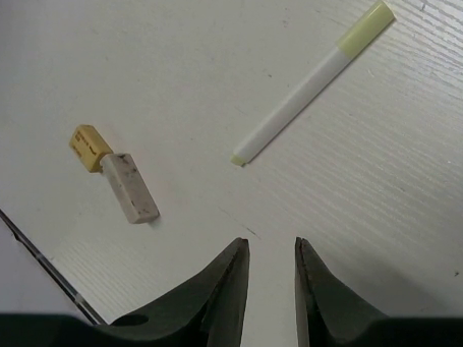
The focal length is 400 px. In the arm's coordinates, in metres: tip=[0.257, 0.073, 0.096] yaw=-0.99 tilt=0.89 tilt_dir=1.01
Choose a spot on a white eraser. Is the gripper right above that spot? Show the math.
White eraser: pixel (119, 167)
Where the gripper would land: (347, 219)
Offset right in the picture ~ -0.169 m
Offset up in the picture ~ 0.028 m
Picture right, in the arm's axes = (cos(yaw), sin(yaw)) = (cos(-0.99), sin(-0.99)) = (0.549, -0.836)
Picture up, in the arm's axes = (-sin(yaw), cos(yaw)) = (0.836, 0.549)
Move = offset right * picture right + offset up * picture up = -0.169 * (0.549, -0.836) + 0.028 * (0.836, 0.549) = (-0.069, 0.157) m
Target = tip + move = (0.257, 0.073) + (-0.069, 0.157) = (0.188, 0.230) m
Distance to move = sqrt((-0.069)**2 + 0.157**2) = 0.171 m
Lined up (within 0.02 m)? 0.171 >= 0.02, so no
